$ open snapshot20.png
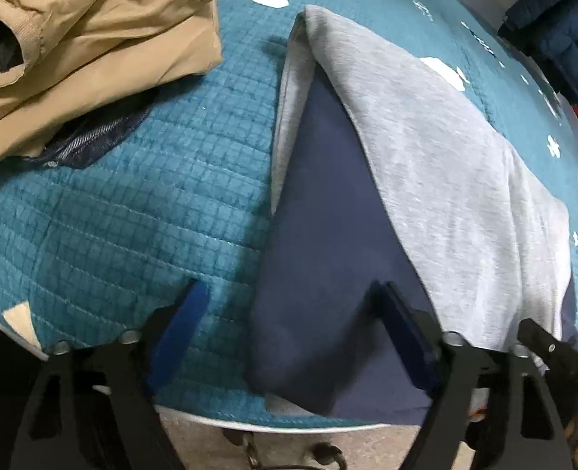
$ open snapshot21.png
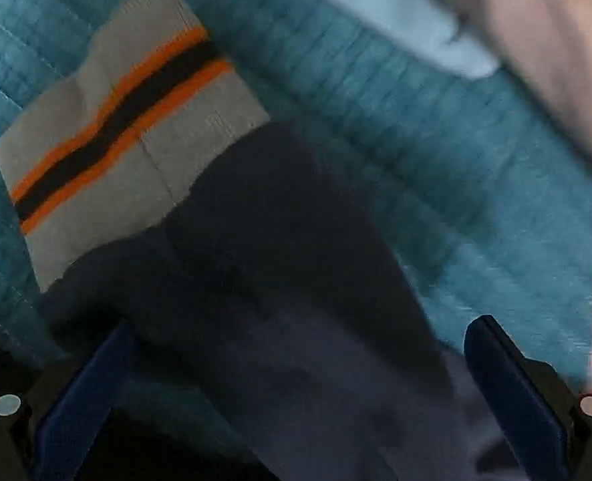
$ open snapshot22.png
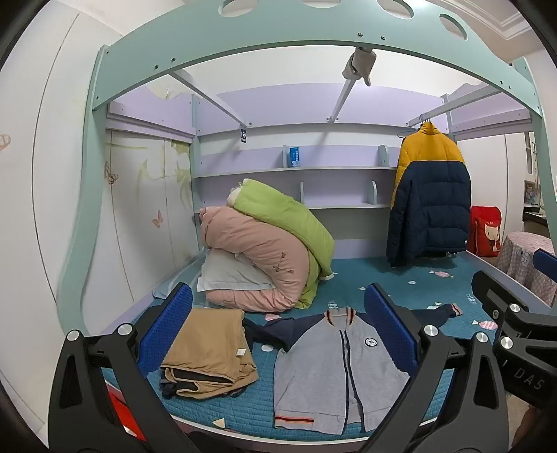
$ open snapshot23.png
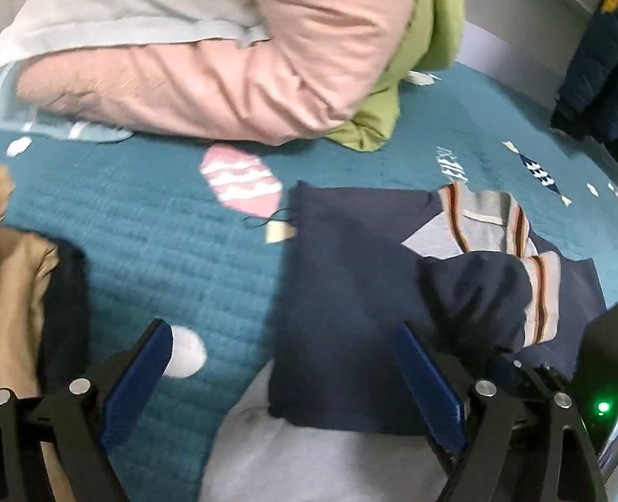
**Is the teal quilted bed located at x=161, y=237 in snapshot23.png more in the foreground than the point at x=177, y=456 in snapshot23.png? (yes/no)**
no

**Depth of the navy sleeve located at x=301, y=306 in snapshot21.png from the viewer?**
3.9 in

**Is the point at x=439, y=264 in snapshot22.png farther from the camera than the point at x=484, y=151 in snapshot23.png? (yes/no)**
yes

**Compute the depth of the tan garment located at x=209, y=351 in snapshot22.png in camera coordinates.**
19.5 in

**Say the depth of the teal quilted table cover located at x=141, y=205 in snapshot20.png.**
4.5 in

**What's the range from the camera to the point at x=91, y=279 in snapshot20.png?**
3.9 in

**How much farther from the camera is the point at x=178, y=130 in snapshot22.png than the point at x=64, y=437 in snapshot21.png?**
39.9 in

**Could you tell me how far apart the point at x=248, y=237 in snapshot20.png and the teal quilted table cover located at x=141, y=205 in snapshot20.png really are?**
2.2 in

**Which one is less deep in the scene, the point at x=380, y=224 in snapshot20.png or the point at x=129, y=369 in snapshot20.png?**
the point at x=129, y=369 in snapshot20.png

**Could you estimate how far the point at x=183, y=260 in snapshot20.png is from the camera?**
4.5 in

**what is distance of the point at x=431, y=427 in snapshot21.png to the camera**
4.1 in

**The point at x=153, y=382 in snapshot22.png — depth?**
17.5 in

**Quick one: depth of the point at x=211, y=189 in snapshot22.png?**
55.7 in

